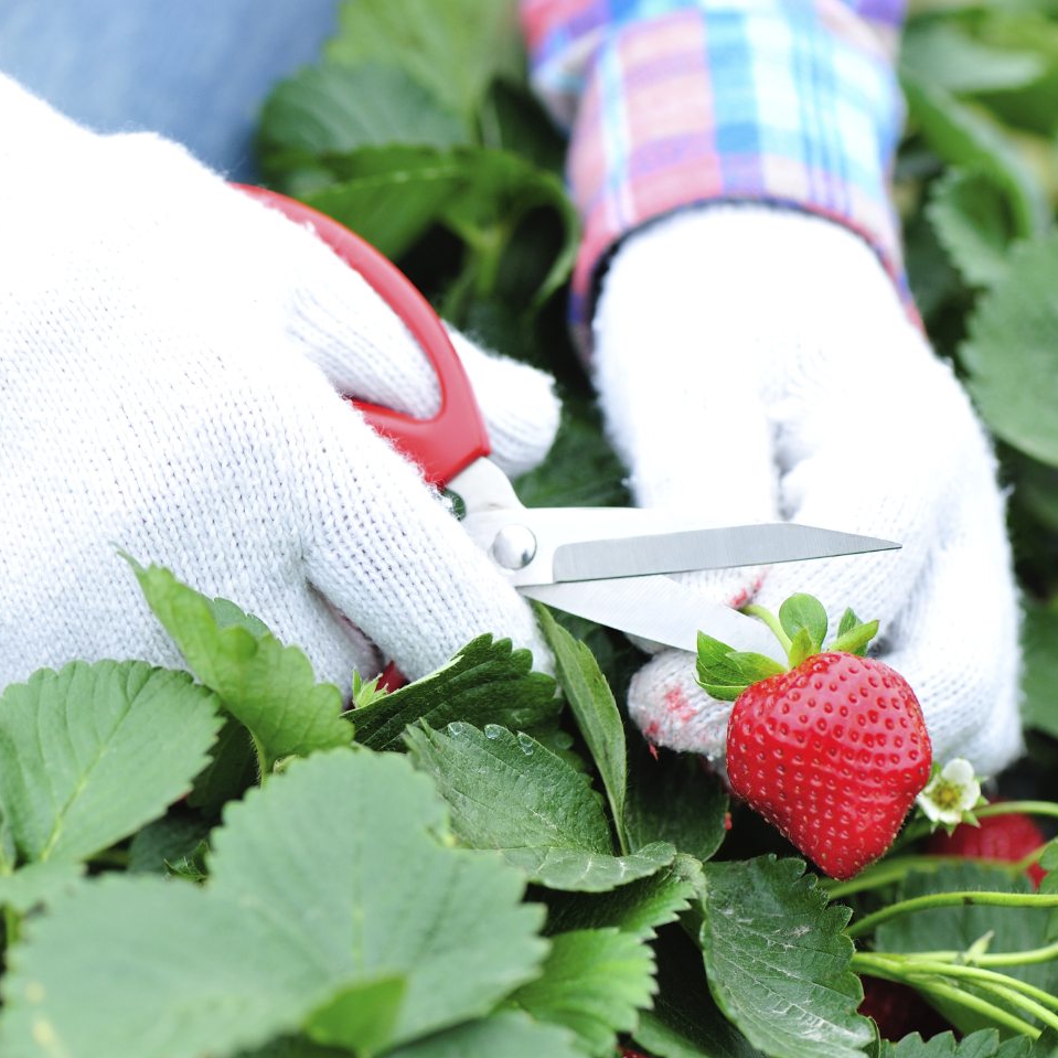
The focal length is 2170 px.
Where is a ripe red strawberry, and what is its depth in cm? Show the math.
Position in the image: (823, 737)
Edge pixels: (762, 613), (879, 854)
Apparent size = √((879 - 762)² + (854 - 613)²) = 268 px
True size ≈ 4.9 cm
Depth = focal length × true size / apparent size = 2170 × 4.9 / 268 = 39.7 cm
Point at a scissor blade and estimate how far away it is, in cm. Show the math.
Position in the image: (705, 549)
Edge pixels: (552, 560), (900, 546)
Apparent size = √((900 - 552)² + (560 - 546)²) = 348 px
True size ≈ 6.9 cm
Depth = focal length × true size / apparent size = 2170 × 6.9 / 348 = 43.0 cm
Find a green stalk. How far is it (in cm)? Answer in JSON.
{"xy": [1037, 898], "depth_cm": 41.8}
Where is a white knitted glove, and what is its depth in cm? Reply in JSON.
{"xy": [115, 388], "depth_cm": 42.7}
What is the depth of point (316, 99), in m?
0.577
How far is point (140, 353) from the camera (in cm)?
42.7
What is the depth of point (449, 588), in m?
0.429
